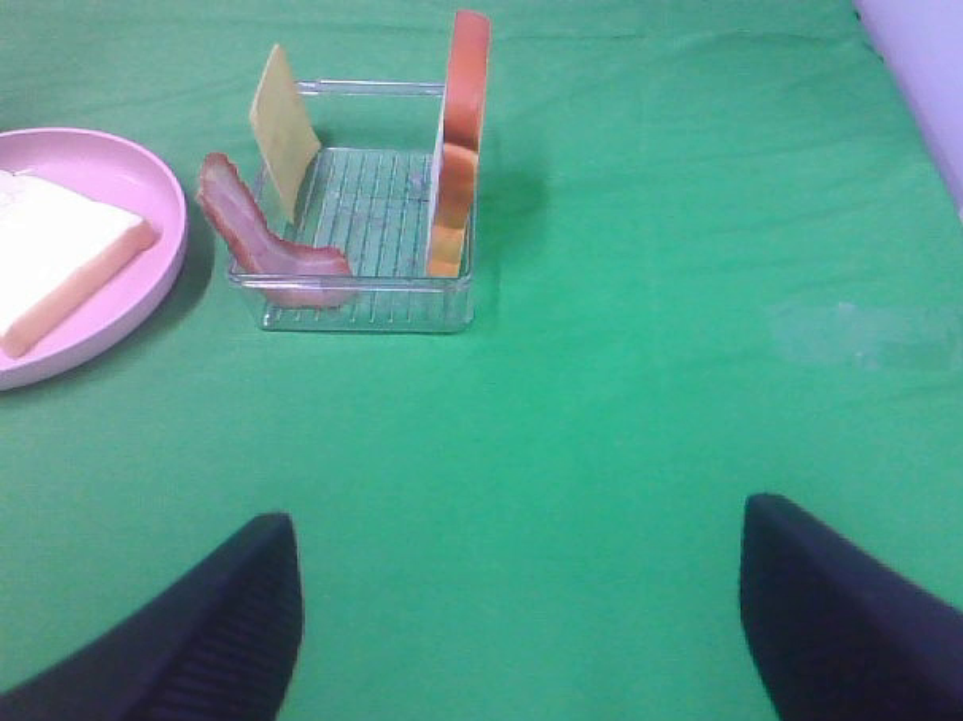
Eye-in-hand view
How should I move, left or right, to get my gripper in line with the bacon strip at 228,202?
Left.
Measure how far the white bread slice is from the gripper's fingertips.
44.5 cm.
What forward distance along the gripper's pointing direction separates the fingertips from the bacon strip at 228,202?
33.0 cm.
